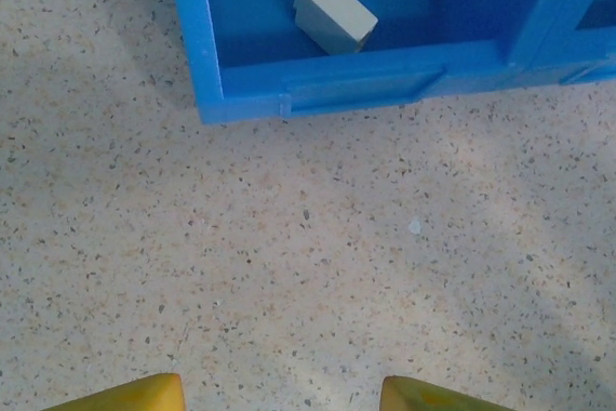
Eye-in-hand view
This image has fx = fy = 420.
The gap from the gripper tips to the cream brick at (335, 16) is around 18.7 centimetres.
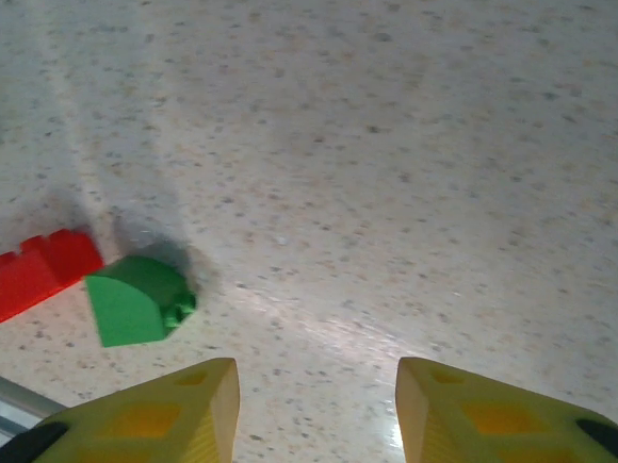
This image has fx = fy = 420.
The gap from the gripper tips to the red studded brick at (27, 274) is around 14.0 centimetres.
